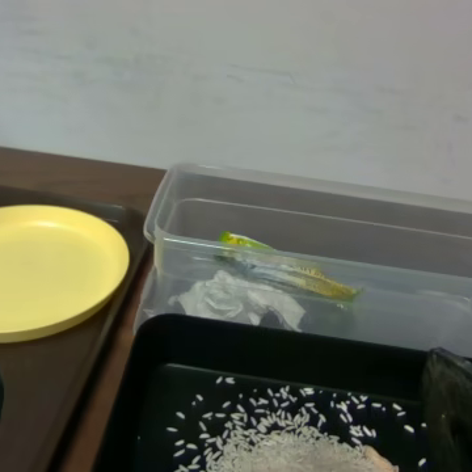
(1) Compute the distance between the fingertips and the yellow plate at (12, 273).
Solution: ~327 millimetres
